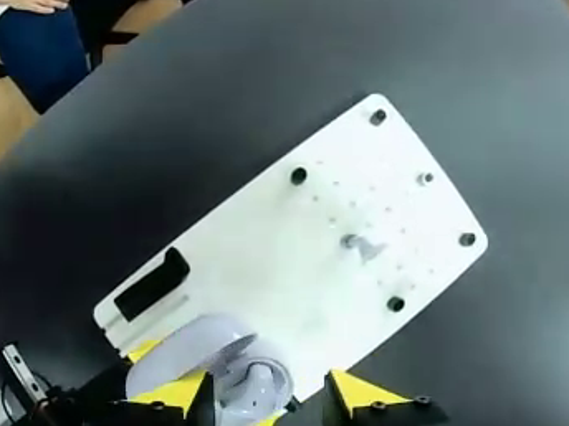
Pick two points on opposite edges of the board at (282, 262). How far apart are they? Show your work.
Actual size ≈ 15.8 cm
Opposite edges: (231, 196), (358, 359)
Size in the image = √((358 − 231)² + (359 − 196)²) = 207 px
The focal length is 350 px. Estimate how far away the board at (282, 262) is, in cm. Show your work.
Distance = focal length × actual size / size in the image = 350 × 15.8 / 207 = 26.7 cm
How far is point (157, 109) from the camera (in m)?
0.266
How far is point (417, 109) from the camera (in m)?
0.265
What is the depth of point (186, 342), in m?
0.099
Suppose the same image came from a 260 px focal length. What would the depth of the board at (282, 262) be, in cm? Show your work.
Distance = focal length × actual size / size in the image = 260 × 15.8 / 207 = 19.8 cm
